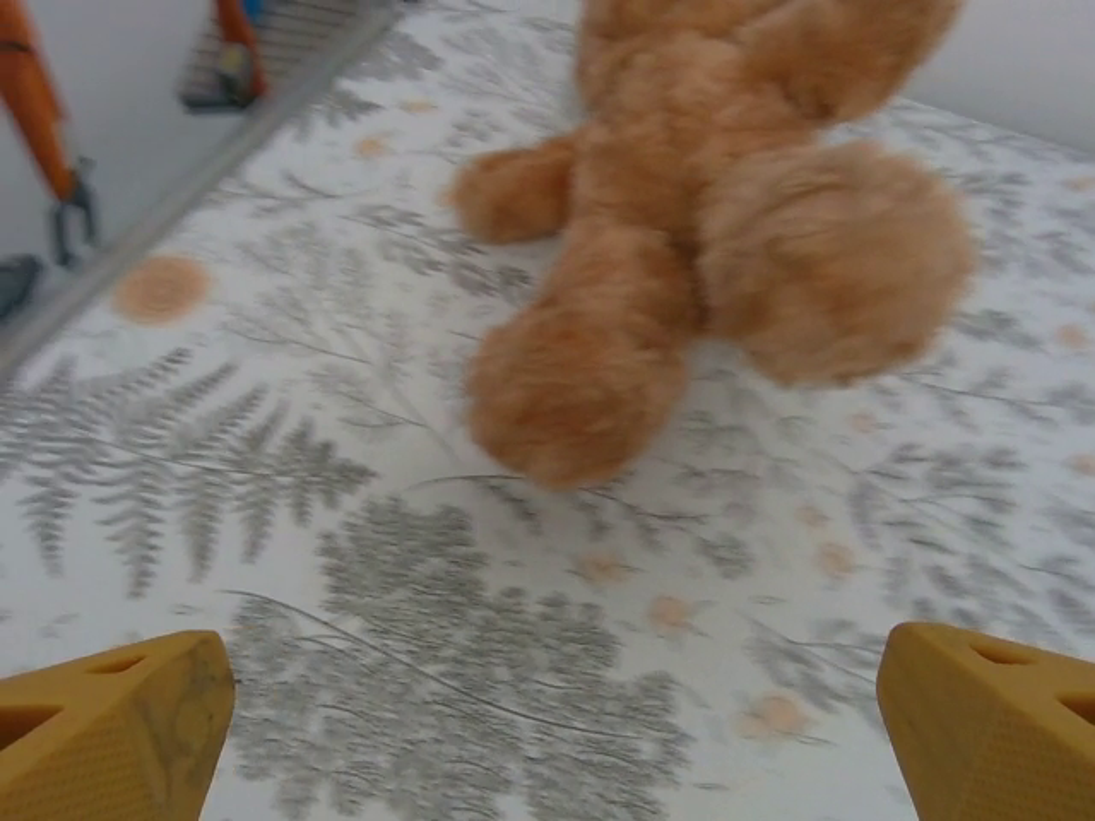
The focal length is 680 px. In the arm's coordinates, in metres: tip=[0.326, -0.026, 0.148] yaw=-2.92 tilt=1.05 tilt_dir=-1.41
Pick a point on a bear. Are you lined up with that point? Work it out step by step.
Bear: pixel (719, 224)
Going straight down, the gripper lands at: (511, 779)
Offset right in the picture: about 0.048 m
Offset up in the picture: about 0.121 m
Picture right, in the arm's axes = (cos(yaw), sin(yaw)) = (cos(-2.92), sin(-2.92)) = (-0.976, -0.220)
Picture up, in the arm's axes = (-sin(yaw), cos(yaw)) = (0.220, -0.976)
Move = offset right * picture right + offset up * picture up = 0.048 * (-0.976, -0.220) + 0.121 * (0.220, -0.976) = (-0.020, -0.129) m
New position = tip + move = (0.326, -0.026) + (-0.020, -0.129) = (0.306, -0.155) m
Length of the move = sqrt((-0.020)^2 + (-0.129)^2) = 0.131 m
Lined up (within 0.02 m)? 0.131 >= 0.02, so no
